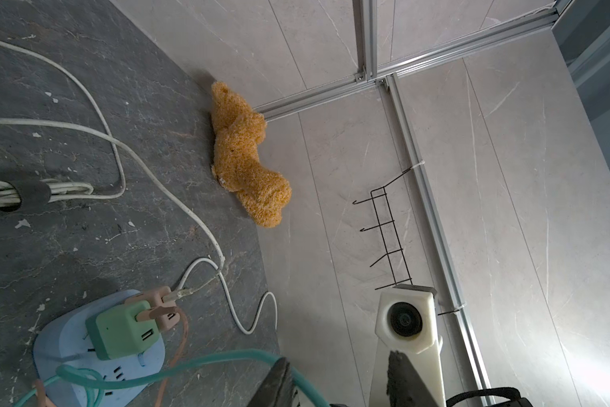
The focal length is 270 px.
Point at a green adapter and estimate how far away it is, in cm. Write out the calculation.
Location: (120, 335)
Edges: (115, 306), (131, 354)
Size in pixels = √((131 − 115)² + (354 − 306)²) = 51 px
Physical size ≈ 4.3 cm
Depth = focal length × physical size / size in pixels = 270 × 4.3 / 51 = 22.8 cm
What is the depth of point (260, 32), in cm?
56.7
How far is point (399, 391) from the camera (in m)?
0.076
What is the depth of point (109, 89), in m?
0.371
